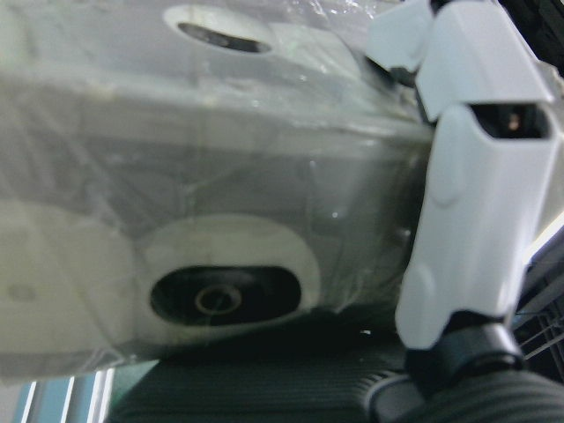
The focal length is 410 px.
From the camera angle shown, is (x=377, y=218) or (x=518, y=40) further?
(x=377, y=218)

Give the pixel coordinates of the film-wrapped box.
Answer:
(204, 203)

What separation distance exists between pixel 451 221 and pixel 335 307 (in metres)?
0.046

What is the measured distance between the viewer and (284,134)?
89 millimetres

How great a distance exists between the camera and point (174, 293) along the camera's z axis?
10.3cm

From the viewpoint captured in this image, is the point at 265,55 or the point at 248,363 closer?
the point at 248,363

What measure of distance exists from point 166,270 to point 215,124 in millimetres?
38

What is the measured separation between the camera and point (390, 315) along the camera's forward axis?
0.113 meters

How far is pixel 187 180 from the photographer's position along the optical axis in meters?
0.091

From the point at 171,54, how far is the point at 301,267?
0.061m

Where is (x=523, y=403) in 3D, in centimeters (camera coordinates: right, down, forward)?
(3.7, 2.9, 6.2)

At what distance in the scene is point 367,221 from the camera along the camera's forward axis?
0.339 feet

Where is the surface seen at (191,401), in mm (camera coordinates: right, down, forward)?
(-17, 34, 75)

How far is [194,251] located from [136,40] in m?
0.053

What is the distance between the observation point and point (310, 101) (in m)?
0.096

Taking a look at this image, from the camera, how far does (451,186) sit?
0.078 meters

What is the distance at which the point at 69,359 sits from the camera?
0.352ft
